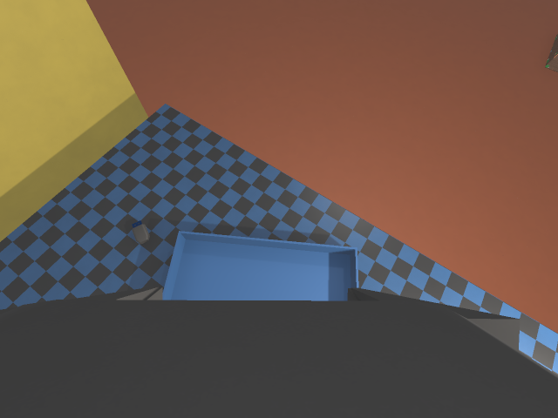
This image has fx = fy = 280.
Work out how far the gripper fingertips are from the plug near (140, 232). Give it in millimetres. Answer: About 330mm.
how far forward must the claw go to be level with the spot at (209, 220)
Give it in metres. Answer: About 0.291m.
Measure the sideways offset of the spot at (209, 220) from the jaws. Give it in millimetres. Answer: Left by 93mm.
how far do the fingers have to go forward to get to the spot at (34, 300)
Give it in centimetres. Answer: About 22.9cm.
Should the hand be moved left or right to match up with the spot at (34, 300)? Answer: Left.
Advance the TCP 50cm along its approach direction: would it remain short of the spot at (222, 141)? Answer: No.
